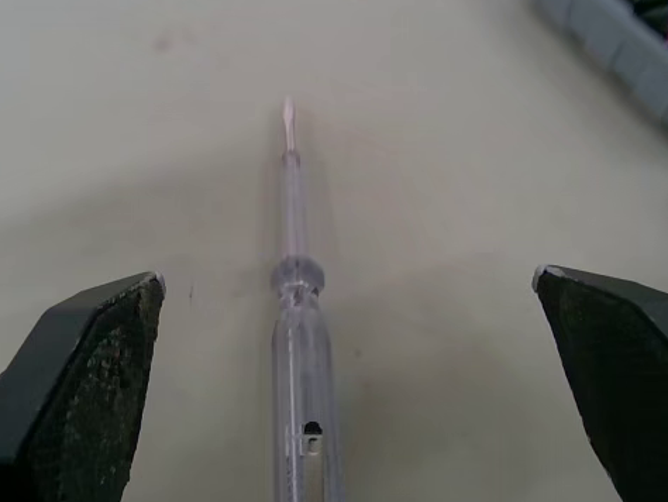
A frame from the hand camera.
how far away is the surface at (20, 364) from the surface at (369, 350)
Roughly is fine. Tell me briefly.
Answer:
Looks like 82 mm.
distance camera the surface at (626, 429)
Roughly is fine. Answer in a sentence.
Answer:
The camera is 79 mm from the surface at (626, 429).
The surface at (20, 364) — depth? Roughly is fine. Tell me briefly.
Answer:
Looks like 63 mm.
Could you check if the surface at (257, 160) is closer to the camera than 370 mm?
Answer:
Yes
